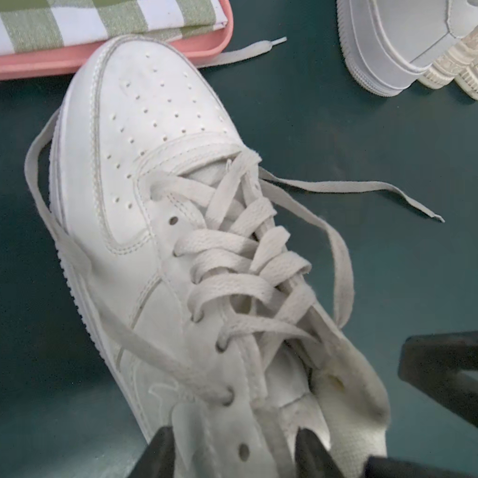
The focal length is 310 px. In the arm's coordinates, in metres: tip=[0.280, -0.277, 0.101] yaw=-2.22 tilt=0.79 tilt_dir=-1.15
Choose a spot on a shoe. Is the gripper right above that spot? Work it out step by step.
Shoe: pixel (229, 359)
Where the gripper would land: (238, 451)
Offset right in the picture: about -0.004 m
Offset up in the picture: about 0.026 m
Picture right, in the arm's axes = (cos(yaw), sin(yaw)) = (cos(-2.22), sin(-2.22)) = (-0.605, -0.797)
Picture up, in the arm's axes = (-sin(yaw), cos(yaw)) = (0.797, -0.605)
Move = offset right * picture right + offset up * picture up = -0.004 * (-0.605, -0.797) + 0.026 * (0.797, -0.605) = (0.023, -0.013) m
Target = tip + move = (0.280, -0.277) + (0.023, -0.013) = (0.303, -0.290) m
Length of the move = sqrt(0.023^2 + (-0.013)^2) = 0.026 m
Lined up (within 0.02 m)? 0.026 >= 0.02, so no
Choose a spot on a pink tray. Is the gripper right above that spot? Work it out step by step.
Pink tray: pixel (58, 61)
Where the gripper would land: (238, 451)
Offset right in the picture: about -0.069 m
Offset up in the picture: about 0.165 m
Picture right, in the arm's axes = (cos(yaw), sin(yaw)) = (cos(-2.22), sin(-2.22)) = (-0.605, -0.797)
Picture up, in the arm's axes = (-sin(yaw), cos(yaw)) = (0.797, -0.605)
Move = offset right * picture right + offset up * picture up = -0.069 * (-0.605, -0.797) + 0.165 * (0.797, -0.605) = (0.173, -0.045) m
Target = tip + move = (0.280, -0.277) + (0.173, -0.045) = (0.453, -0.322) m
Length of the move = sqrt(0.173^2 + (-0.045)^2) = 0.179 m
Lined up (within 0.02 m)? 0.179 >= 0.02, so no
